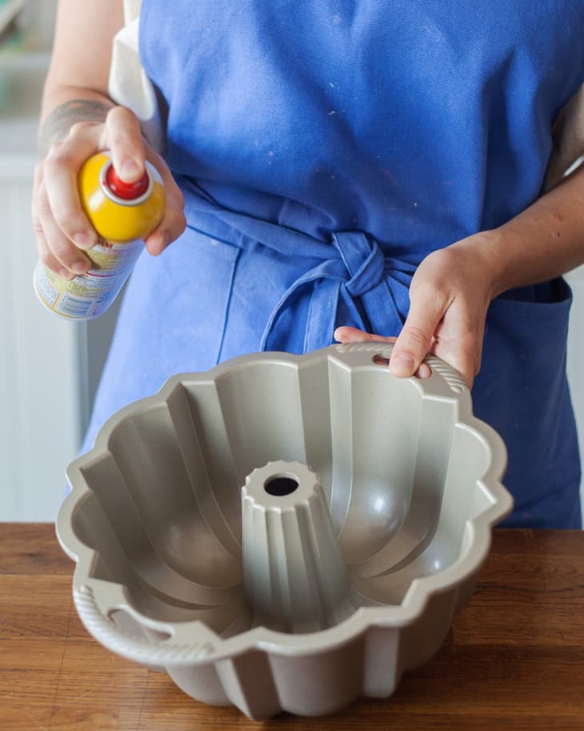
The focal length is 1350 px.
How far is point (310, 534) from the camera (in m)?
0.785
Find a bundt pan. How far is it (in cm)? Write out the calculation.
Pixel: (284, 525)
Opposite edges: (76, 576), (502, 471)
Size in pixels = √((502 − 76)² + (576 − 471)²) = 439 px
Real size ≈ 26.8 cm
Distance from the camera = focal length × real size / size in pixels = 1350 × 26.8 / 439 = 82.4 cm
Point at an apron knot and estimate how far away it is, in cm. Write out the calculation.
Pixel: (360, 261)
Opposite edges: (350, 231), (370, 290)
Size in pixels = √((370 − 350)² + (290 − 231)²) = 62 px
Real size ≈ 4.5 cm
Distance from the camera = focal length × real size / size in pixels = 1350 × 4.5 / 62 = 98.0 cm
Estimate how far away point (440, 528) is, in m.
0.835
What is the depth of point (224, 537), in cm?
86.4
